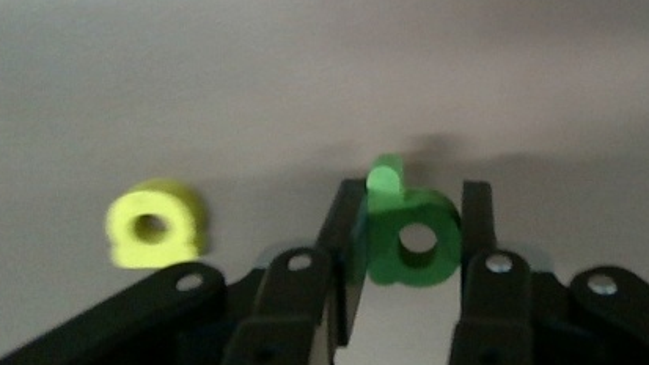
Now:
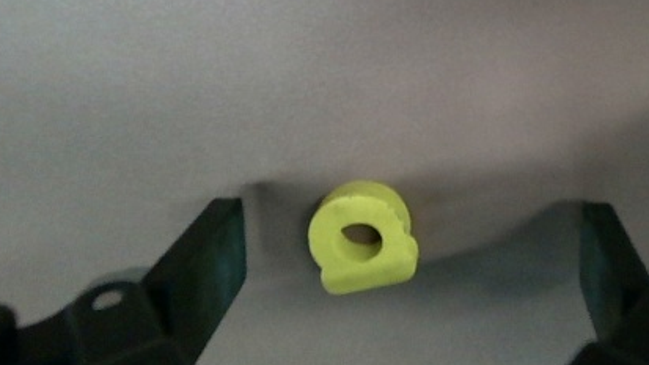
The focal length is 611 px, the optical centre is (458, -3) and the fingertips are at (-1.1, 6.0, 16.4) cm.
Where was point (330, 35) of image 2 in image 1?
[162, 55]
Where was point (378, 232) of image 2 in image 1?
[166, 224]
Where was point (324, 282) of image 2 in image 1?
[113, 256]
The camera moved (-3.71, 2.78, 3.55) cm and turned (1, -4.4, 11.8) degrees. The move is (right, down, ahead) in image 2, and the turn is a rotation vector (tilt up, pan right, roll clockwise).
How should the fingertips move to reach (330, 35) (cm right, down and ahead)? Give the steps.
In image 1: (162, 55)
Lens distortion: small
With the camera's turn undone = (162, 55) rotated by (-1, 4.4, -11.8) degrees = (235, 117)
Disparity in x = 235 - 330 = -95 px
Pixels from centre = 235 - 458 = -223 px
Depth = (focal length * move right - pixels from centre * move ahead) / disparity = (611 * (-3.71) - (-223) * 3.55) / (-95) = (-2266.81 - (-791.65)) / (-95) = -1475.16 / (-95) = 15.5 cm
Right of the camera = (x - centre x) * depth / focal length = (330 - 458) * 15.5 / 611 = -3.2 cm
Down from the camera = (y - centre y) * depth / focal length = (35 - (-3)) * 15.5 / 611 = 1.0 cm
From the fingertips = (right, down, depth) - fingertips = (-3.2, 1.0, 15.5) - (-1.1, 6.0, 16.4) = (-2.1, -5.0, -0.9) cm
Would the fingertips close on that exact spot? no
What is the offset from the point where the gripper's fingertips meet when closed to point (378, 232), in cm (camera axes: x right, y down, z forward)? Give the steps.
In image 1: (166, 224)
Lens distortion: small
With the camera's turn undone = (166, 224) rotated by (-1, 4.4, -11.8) degrees = (271, 278)
Disparity in x = 271 - 378 = -107 px
Pixels from centre = 271 - 458 = -187 px
Depth = (focal length * move right - pixels from centre * move ahead) / disparity = (611 * (-3.71) - (-187) * 3.55) / (-107) = (-2266.81 - (-663.85)) / (-107) = -1602.96 / (-107) = 15.0 cm
Right of the camera = (x - centre x) * depth / focal length = (378 - 458) * 15.0 / 611 = -2.0 cm
Down from the camera = (y - centre y) * depth / focal length = (232 - (-3)) * 15.0 / 611 = 5.8 cm
From the fingertips = (right, down, depth) - fingertips = (-2.0, 5.8, 15.0) - (-1.1, 6.0, 16.4) = (-0.9, -0.2, -1.4) cm
Would the fingertips close on that exact spot? yes
